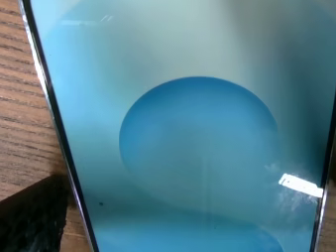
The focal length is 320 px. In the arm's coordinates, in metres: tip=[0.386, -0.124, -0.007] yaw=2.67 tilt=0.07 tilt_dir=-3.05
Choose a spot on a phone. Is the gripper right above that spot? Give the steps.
Phone: pixel (193, 131)
Going straight down, the gripper lands at: (211, 196)
Offset right in the picture ≈ -0.005 m
Offset up in the picture ≈ 0.025 m
Picture right, in the arm's axes = (cos(yaw), sin(yaw)) = (cos(2.67), sin(2.67)) = (-0.891, 0.454)
Picture up, in the arm's axes = (-sin(yaw), cos(yaw)) = (-0.454, -0.891)
Move = offset right × picture right + offset up × picture up = -0.005 × (-0.891, 0.454) + 0.025 × (-0.454, -0.891) = (-0.007, -0.025) m
New position = tip + move = (0.386, -0.124) + (-0.007, -0.025) = (0.379, -0.149) m
Distance to move = √((-0.007)² + (-0.025)²) = 0.026 m
Lined up (within 0.02 m)? 0.026 ≥ 0.02, so no
